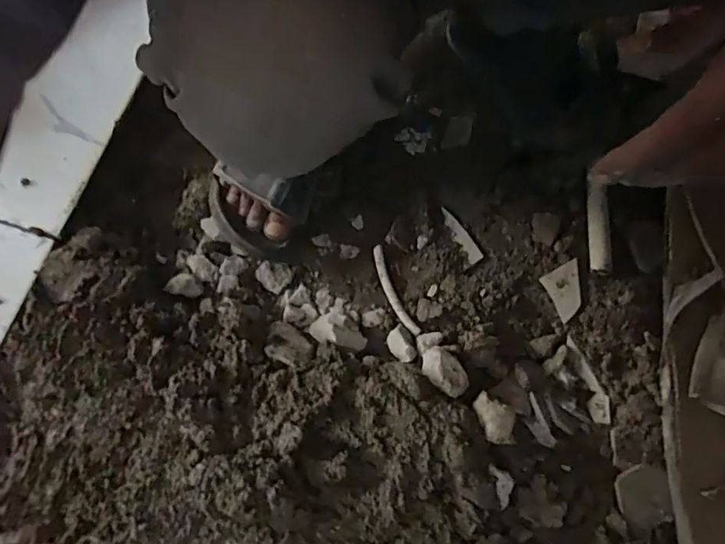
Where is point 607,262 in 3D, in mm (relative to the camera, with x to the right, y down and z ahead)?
(258, -10, 533)

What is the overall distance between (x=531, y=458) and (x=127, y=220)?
506 mm

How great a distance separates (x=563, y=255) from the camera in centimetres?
56.0

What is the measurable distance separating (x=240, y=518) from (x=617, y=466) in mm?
384

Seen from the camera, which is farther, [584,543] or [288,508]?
[584,543]

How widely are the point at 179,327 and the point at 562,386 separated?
417mm

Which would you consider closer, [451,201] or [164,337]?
[164,337]

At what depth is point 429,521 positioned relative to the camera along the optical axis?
46.5 cm

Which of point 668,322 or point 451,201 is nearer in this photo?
point 668,322

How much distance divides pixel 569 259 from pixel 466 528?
298 mm

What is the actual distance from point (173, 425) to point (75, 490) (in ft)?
0.327

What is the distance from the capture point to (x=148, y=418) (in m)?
0.506

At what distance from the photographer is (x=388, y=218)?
60.8 cm

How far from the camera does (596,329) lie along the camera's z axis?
554 millimetres

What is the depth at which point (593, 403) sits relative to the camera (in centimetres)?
55.4

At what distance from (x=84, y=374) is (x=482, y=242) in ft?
1.419

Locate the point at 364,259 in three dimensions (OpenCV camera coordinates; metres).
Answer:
(0.003, -0.014, 0.598)

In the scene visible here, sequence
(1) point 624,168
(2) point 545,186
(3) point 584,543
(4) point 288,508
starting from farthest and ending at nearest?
1. (2) point 545,186
2. (3) point 584,543
3. (4) point 288,508
4. (1) point 624,168

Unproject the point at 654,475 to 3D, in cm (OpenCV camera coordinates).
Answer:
(31.4, 21.8, 53.2)

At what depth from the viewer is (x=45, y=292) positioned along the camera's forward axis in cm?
54.5

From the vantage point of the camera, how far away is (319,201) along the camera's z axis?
0.617m

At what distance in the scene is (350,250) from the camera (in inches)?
23.72

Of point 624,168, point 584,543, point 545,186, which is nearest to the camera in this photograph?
point 624,168
